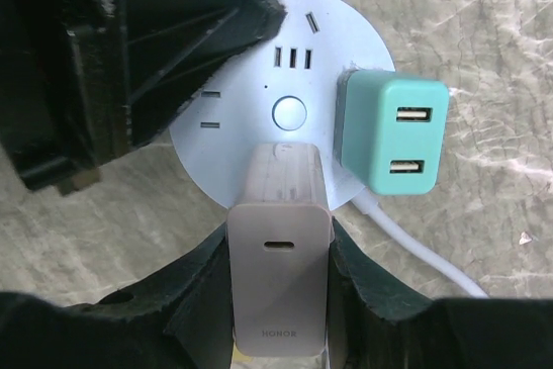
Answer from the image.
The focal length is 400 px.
What 3D move in camera directions (left/right, up/down, forward/back) takes the grey charger at (278, 239) to the position of the round socket at (254, 87)? Give it in millimetres.

left: 12 mm, up: 53 mm and forward: 49 mm

Is the grey charger narrow enough for gripper fingers that max out at 13 mm?

no

